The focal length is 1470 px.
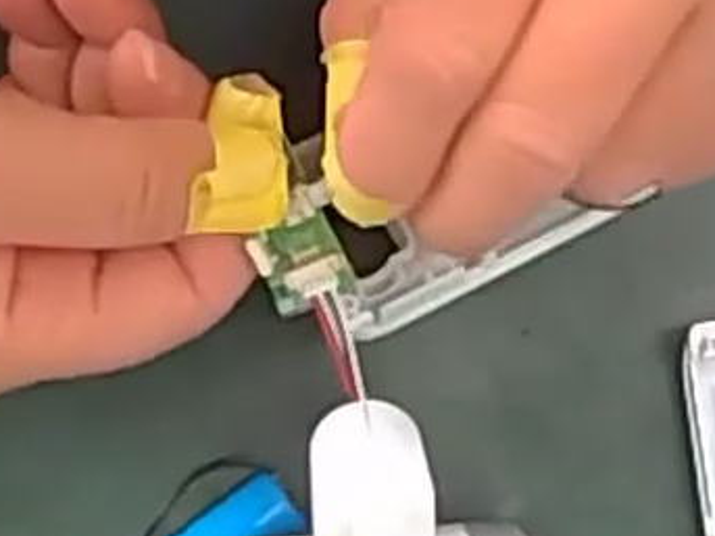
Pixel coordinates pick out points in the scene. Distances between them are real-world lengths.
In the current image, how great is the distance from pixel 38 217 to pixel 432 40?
0.065 metres

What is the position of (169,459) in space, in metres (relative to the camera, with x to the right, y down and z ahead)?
(-0.037, 0.038, 0.294)

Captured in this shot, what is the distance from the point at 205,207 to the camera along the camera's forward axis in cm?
23.9

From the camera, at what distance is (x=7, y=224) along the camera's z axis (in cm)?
21.8

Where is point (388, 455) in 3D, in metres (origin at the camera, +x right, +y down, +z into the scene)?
(0.005, 0.031, 0.247)

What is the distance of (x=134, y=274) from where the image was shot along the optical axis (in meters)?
0.250

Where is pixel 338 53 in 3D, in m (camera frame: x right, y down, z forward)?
(-0.003, -0.037, 0.253)

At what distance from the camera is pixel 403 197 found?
0.762 ft

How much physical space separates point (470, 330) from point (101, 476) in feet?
0.260

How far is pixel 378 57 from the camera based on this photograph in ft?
0.729

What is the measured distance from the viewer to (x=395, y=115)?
0.223 m

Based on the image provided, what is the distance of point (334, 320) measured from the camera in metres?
0.259

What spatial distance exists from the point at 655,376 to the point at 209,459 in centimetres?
9.2

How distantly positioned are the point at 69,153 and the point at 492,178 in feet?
0.212

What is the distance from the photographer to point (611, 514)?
0.299 m

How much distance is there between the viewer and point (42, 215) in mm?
221

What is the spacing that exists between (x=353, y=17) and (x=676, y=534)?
0.125 meters
